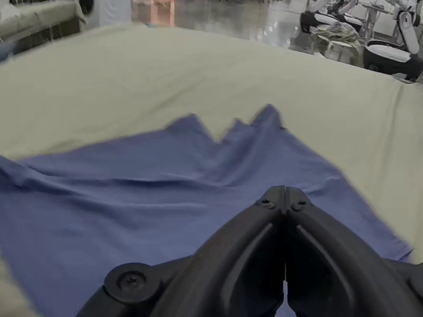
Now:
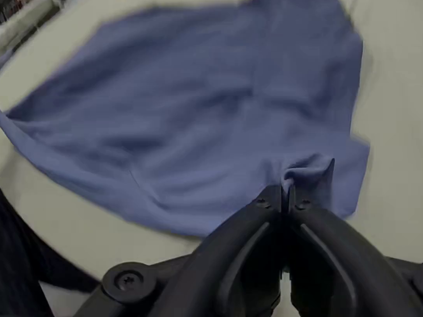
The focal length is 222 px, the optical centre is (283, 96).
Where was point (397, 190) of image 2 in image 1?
out of view
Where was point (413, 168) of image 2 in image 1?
out of view
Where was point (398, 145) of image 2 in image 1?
out of view
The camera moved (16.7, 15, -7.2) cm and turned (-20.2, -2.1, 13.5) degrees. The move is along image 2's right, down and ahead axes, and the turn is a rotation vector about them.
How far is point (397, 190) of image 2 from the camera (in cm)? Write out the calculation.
Same point in image 1: out of view, so can't triangulate
Depth by eye: about 18.4 cm
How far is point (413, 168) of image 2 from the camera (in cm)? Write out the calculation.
Same point in image 1: out of view, so can't triangulate
Depth by eye: about 19.8 cm
